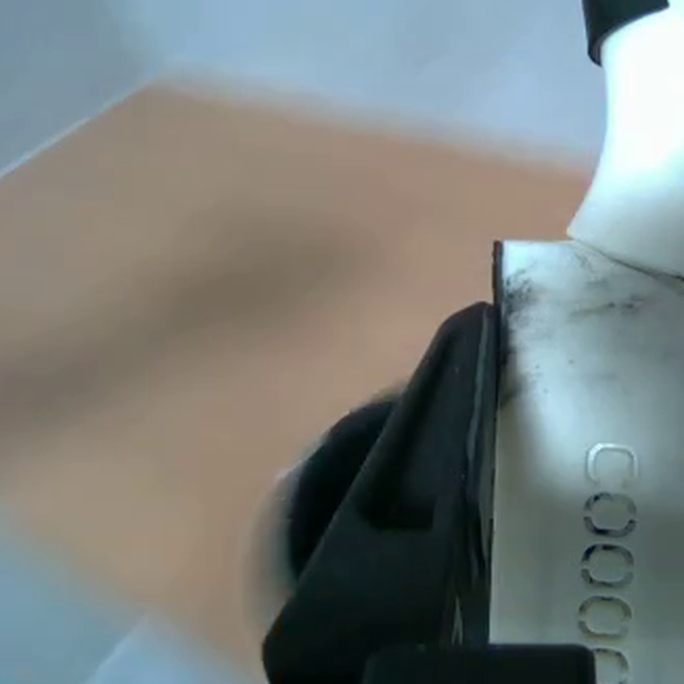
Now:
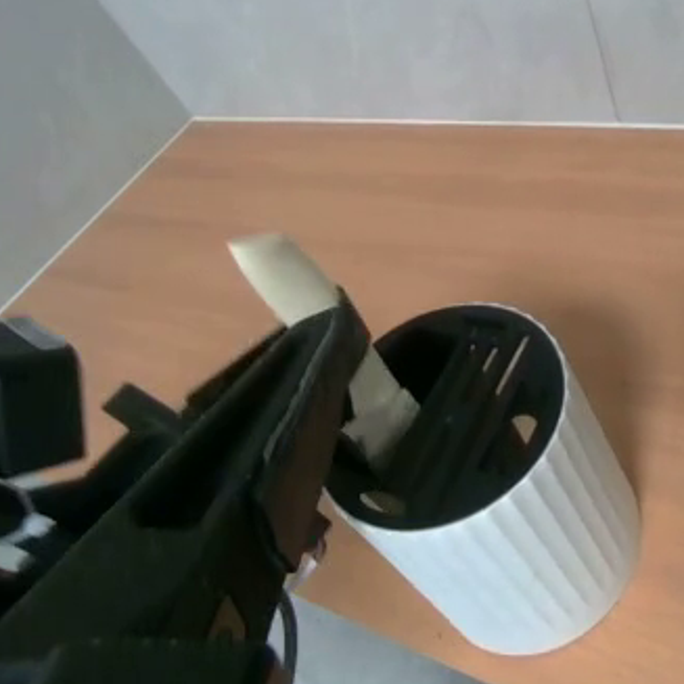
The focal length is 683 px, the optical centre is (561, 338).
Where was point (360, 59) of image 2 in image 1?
[368, 43]
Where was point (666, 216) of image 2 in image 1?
out of view
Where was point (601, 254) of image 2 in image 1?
hidden
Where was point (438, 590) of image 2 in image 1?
out of view
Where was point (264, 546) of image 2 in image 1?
on the gripper
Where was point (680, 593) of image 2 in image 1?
out of view
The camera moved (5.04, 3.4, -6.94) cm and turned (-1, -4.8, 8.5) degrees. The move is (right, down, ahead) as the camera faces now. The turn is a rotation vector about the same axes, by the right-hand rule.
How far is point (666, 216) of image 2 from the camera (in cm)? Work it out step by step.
In image 1: out of view, so can't triangulate
Depth by eye ≈ 70.2 cm
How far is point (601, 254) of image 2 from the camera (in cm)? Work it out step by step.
In image 1: hidden, so can't triangulate
Depth by eye ≈ 69.6 cm
